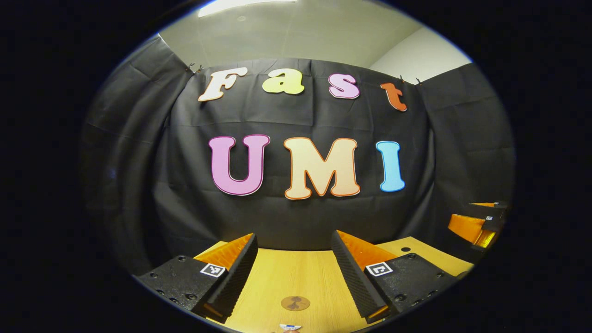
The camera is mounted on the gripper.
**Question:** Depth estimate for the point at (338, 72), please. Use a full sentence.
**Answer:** Measured from the camera, the point at (338, 72) is 0.760 metres away.

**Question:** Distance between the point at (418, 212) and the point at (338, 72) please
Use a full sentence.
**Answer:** In the real scene, the point at (418, 212) and the point at (338, 72) are separated by 1.149 metres, point to point.

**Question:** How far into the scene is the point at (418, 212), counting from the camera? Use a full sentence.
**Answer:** Looking through the camera, the point at (418, 212) is about 0.639 metres away.

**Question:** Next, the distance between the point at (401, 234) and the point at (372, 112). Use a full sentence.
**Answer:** The actual distance between the point at (401, 234) and the point at (372, 112) is close to 0.847 metres.

